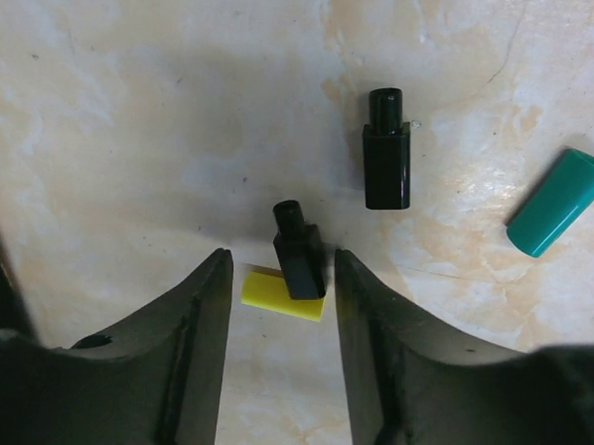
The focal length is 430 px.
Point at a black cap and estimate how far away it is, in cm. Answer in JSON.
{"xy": [300, 252], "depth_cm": 14.0}
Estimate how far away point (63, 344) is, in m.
0.22
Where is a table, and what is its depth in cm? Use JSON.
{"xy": [152, 87], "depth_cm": 13.6}
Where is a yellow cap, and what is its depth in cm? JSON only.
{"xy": [261, 290], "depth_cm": 15.8}
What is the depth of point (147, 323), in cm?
8.4
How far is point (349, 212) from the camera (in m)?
0.14
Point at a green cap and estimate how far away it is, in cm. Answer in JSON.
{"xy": [560, 203], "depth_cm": 11.6}
